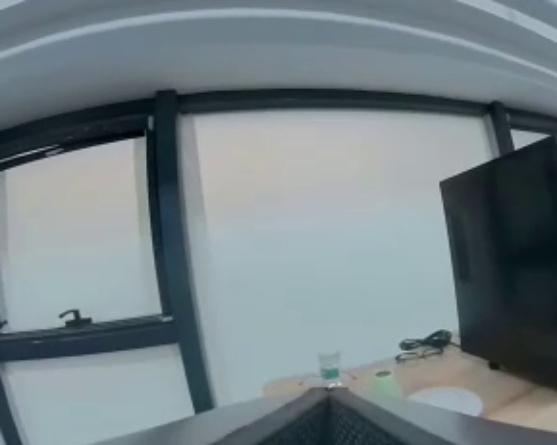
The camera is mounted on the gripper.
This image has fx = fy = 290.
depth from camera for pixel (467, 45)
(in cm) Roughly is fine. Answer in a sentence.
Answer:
Looking through the camera, pixel (467, 45) is about 105 centimetres away.
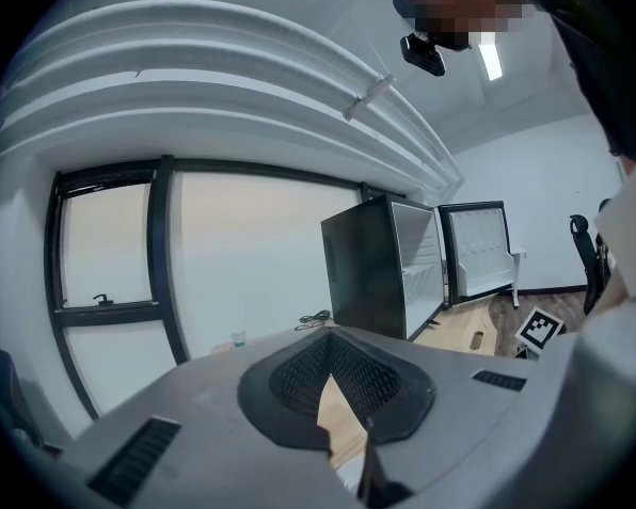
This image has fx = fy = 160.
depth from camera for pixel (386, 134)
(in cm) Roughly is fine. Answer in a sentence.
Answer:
Looking through the camera, pixel (386, 134) is about 109 centimetres away.
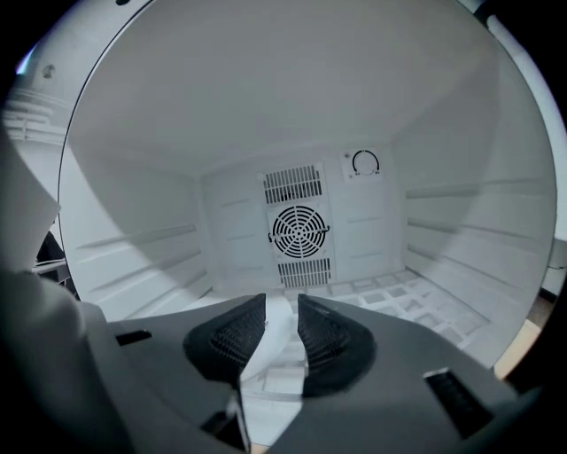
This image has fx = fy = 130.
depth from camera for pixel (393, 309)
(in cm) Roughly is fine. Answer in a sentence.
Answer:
Looking through the camera, pixel (393, 309) is about 11 centimetres away.
